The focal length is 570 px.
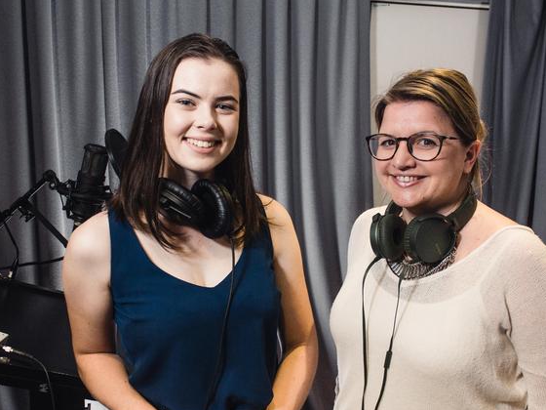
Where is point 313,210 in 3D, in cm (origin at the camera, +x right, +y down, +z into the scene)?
(20, 3, 279)

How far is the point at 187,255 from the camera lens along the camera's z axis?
3.83 ft

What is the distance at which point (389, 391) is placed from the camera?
1114 mm

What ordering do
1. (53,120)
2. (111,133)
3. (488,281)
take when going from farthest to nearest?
1. (53,120)
2. (111,133)
3. (488,281)

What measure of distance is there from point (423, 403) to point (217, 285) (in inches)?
17.6

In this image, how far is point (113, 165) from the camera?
1.37m

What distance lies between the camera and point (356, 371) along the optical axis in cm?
119

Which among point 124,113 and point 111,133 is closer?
point 111,133

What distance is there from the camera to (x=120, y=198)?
1.16 metres

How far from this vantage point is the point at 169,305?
1093 mm

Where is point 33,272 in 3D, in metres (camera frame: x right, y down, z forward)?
(-1.05, 0.30, 2.49)

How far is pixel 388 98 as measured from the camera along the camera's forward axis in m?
1.16

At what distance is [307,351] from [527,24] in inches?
96.4

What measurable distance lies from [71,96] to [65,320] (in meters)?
1.18

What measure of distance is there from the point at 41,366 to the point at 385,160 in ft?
3.06

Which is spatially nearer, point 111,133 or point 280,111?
point 111,133

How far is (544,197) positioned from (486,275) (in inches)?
89.8

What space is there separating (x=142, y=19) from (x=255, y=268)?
1.74 metres

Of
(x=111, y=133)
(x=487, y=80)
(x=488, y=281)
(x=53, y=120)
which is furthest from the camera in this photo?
(x=487, y=80)

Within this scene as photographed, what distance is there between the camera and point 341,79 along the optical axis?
2793 mm

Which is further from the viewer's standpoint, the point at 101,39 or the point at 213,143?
the point at 101,39

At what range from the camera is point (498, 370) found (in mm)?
1027

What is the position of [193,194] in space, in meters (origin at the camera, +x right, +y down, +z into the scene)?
(-0.15, -0.02, 1.11)
